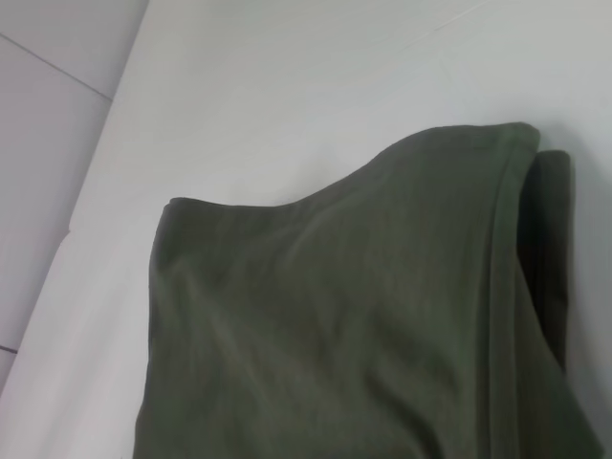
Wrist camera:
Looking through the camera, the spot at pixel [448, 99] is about 31.6 cm away.
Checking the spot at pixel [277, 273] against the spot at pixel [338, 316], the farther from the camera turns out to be the spot at pixel [277, 273].
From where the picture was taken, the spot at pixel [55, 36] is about 85.1 cm away.
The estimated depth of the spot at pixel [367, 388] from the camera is 24.9 cm.
